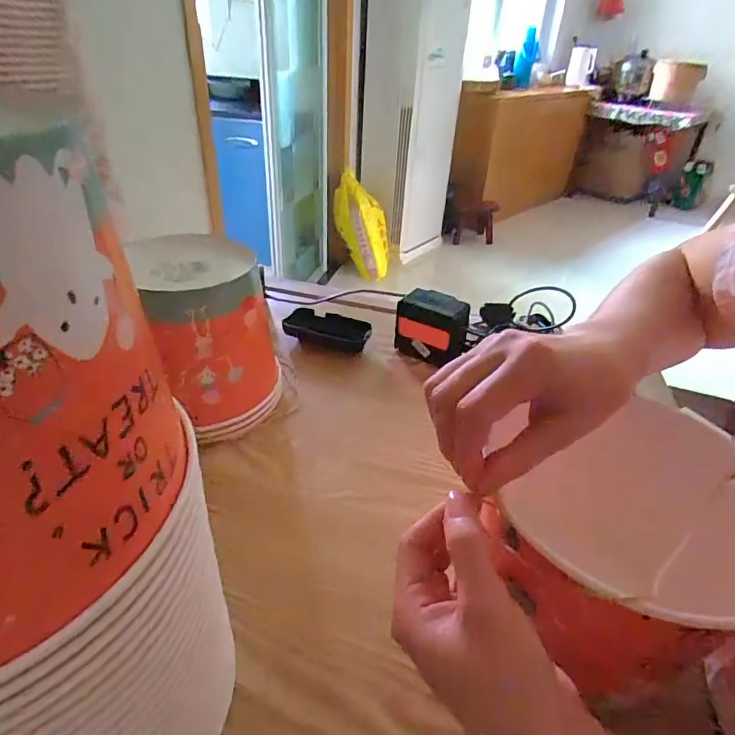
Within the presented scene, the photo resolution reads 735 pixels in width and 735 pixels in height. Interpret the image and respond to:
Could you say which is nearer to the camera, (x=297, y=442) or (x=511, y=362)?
(x=511, y=362)

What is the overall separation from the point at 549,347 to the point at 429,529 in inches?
4.36

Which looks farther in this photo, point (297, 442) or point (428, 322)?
point (428, 322)

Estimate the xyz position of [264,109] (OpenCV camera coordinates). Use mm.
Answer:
(-448, -1125, 2096)

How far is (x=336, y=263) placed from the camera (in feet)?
8.653

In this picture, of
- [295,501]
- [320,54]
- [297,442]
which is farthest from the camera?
[320,54]

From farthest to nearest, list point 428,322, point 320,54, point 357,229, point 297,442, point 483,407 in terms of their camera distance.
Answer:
point 357,229 → point 320,54 → point 428,322 → point 297,442 → point 483,407

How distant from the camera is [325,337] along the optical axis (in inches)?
23.68

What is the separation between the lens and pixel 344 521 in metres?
0.397

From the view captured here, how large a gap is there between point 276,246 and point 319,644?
239.5 cm

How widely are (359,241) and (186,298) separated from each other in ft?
7.499

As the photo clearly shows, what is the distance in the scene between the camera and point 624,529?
31.0 cm

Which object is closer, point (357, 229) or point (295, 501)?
point (295, 501)

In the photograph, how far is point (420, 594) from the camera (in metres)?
0.237

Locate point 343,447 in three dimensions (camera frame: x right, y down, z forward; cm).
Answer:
(-2.3, 7.7, 47.1)

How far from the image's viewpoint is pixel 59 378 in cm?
12.7

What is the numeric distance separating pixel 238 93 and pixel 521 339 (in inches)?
109.51

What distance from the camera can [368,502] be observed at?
411 millimetres

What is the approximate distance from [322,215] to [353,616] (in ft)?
7.372

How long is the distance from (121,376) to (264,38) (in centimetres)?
206.9

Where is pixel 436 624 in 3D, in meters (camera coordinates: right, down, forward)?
(0.032, 0.117, 0.225)

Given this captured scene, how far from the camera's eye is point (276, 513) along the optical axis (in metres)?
0.400

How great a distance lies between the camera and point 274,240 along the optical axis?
2.545 metres
